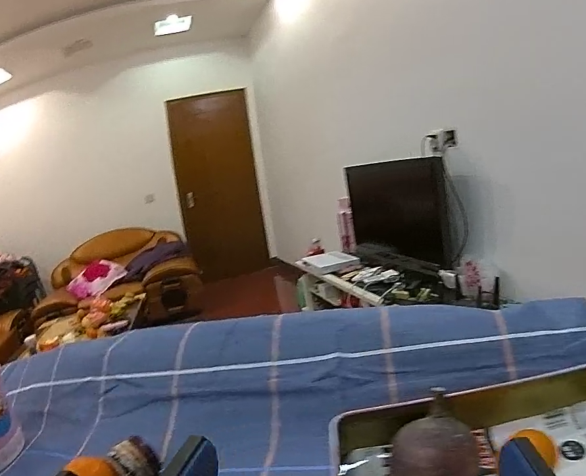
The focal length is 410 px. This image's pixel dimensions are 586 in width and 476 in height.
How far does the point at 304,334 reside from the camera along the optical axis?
31.7 centimetres

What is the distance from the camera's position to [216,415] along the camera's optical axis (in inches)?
11.43

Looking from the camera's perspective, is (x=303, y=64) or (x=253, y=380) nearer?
(x=253, y=380)

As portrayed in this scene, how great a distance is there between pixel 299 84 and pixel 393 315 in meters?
3.05

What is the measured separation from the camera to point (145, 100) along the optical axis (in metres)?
4.07

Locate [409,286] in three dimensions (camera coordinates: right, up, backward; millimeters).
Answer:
(452, -183, -1525)

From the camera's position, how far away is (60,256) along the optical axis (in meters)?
3.81

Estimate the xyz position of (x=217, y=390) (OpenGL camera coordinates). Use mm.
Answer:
(-63, -119, -304)

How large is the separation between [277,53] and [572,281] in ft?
10.50

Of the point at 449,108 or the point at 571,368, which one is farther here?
the point at 449,108

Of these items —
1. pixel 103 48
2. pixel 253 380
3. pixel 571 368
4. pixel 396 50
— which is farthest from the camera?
pixel 103 48

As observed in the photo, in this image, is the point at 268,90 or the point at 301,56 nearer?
the point at 301,56

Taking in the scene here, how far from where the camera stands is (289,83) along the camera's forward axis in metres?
3.31

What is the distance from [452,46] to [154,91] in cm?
352.5

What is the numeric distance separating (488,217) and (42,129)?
14.205 ft

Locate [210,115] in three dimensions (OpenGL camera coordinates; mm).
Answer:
(-933, 1382, -4302)

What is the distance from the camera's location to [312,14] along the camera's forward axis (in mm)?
2638

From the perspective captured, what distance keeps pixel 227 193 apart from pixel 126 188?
1109 mm

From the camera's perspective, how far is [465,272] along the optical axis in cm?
140.9

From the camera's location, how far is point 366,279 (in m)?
1.81

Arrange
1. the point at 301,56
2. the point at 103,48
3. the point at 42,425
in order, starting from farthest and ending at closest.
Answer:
the point at 103,48
the point at 301,56
the point at 42,425

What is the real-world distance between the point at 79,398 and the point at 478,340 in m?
0.37

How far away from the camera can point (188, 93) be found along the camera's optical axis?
421.8 centimetres
